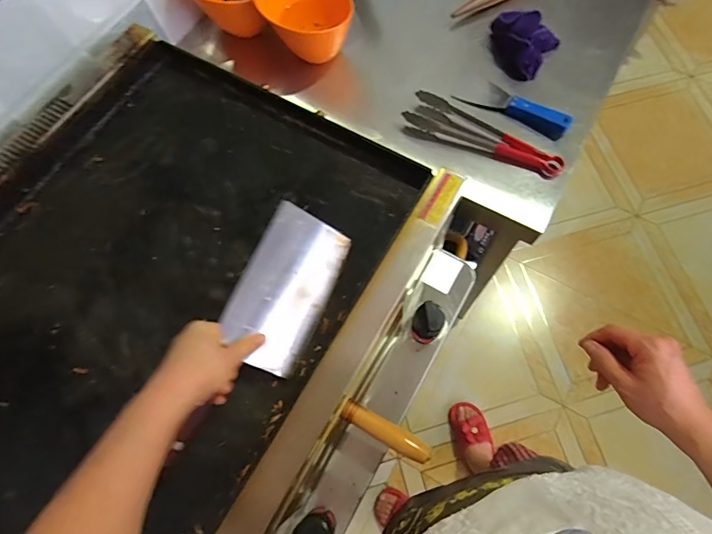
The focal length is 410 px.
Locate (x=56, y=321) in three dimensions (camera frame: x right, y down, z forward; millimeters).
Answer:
(-368, 67, 547)

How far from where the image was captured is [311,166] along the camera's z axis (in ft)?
1.955

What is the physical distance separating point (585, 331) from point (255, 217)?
3.966ft

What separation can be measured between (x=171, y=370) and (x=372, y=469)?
1.279 feet

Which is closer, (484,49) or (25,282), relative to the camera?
(25,282)

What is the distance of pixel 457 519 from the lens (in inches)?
11.64

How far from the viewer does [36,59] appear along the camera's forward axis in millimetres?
677

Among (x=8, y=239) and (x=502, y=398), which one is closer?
(x=8, y=239)

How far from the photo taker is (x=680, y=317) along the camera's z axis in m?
1.299

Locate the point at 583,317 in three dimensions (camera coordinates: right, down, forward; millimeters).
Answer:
(793, 175, 1342)

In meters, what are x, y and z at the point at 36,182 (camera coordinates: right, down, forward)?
(-0.440, -0.118, 0.616)

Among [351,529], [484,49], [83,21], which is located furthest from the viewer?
[351,529]

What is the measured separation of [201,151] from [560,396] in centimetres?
123.2

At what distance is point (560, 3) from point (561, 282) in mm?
905

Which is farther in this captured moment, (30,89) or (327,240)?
(30,89)

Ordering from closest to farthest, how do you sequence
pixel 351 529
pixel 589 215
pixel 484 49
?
1. pixel 484 49
2. pixel 351 529
3. pixel 589 215

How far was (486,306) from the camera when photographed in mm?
1356

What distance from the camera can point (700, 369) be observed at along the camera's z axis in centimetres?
127.1

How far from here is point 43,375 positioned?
529 millimetres

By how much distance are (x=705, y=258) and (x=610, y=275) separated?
45.2 cm

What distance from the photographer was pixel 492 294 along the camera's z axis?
4.475 feet

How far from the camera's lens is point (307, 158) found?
1.966 ft

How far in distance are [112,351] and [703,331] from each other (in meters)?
1.646
